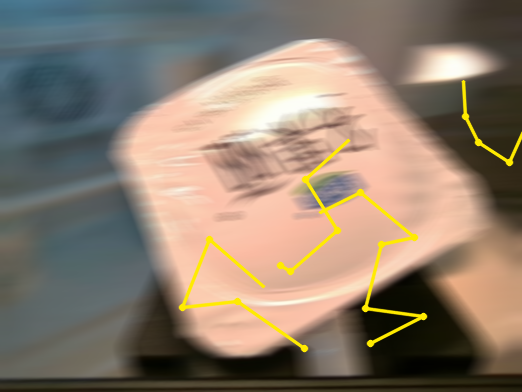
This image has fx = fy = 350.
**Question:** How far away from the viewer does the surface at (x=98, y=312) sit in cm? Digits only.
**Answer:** 36.5

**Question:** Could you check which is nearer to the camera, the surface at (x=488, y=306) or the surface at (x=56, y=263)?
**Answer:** surface at (x=56, y=263)

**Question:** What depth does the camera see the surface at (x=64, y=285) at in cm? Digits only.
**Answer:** 38.6

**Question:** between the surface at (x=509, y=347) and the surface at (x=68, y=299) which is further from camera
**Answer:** surface at (x=509, y=347)

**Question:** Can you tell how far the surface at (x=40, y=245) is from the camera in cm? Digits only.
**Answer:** 40.4

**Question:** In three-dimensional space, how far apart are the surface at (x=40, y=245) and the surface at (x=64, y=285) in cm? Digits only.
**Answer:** 5.8

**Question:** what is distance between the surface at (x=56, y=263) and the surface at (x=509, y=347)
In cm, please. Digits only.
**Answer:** 55.1

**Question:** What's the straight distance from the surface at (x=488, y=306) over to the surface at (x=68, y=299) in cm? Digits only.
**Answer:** 52.7

